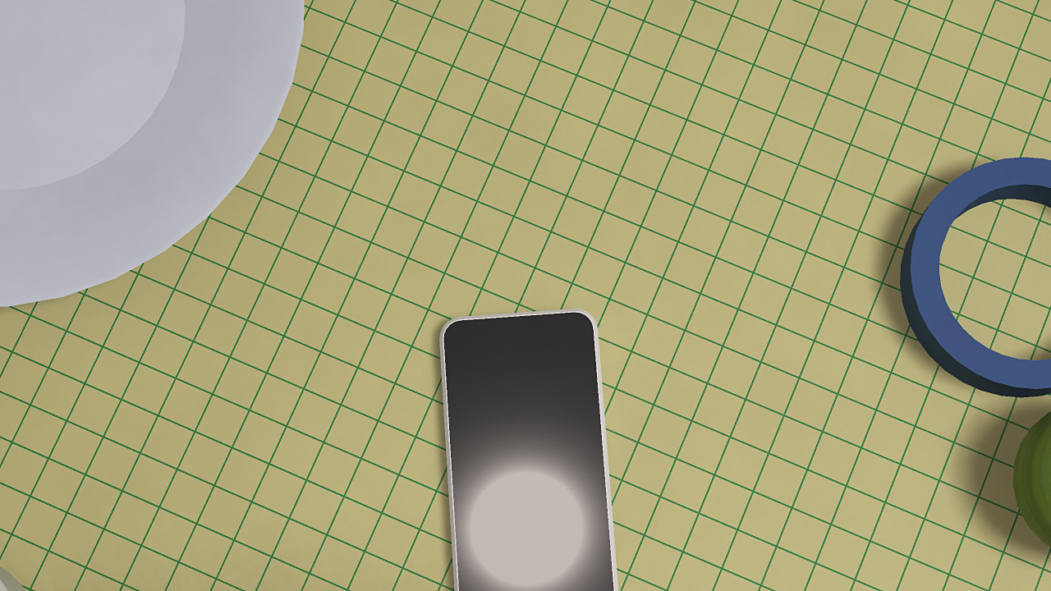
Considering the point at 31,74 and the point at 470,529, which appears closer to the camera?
the point at 470,529

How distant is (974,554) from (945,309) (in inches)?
4.09

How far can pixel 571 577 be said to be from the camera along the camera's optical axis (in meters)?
0.750

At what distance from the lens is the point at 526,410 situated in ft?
2.508

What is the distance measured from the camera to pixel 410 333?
0.781 m

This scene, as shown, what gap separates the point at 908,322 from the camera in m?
0.777

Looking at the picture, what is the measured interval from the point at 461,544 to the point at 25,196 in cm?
24.7

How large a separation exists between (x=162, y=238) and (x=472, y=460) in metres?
0.163

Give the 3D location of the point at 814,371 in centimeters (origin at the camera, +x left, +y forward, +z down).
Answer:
(-12.4, 77.4, 3.3)

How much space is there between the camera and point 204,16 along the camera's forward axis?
806 millimetres

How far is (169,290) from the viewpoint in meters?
0.787

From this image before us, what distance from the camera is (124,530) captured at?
0.766 metres

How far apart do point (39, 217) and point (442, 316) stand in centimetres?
18.2

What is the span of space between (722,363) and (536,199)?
10.9cm

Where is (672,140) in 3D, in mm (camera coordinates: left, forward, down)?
(-65, 796, -69)

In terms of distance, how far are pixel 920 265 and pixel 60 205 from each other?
373 millimetres

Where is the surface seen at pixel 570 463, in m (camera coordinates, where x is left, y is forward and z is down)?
(-0.019, 0.759, 0.071)

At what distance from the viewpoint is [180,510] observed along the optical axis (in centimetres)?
76.7

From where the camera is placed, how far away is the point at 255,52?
79.1cm
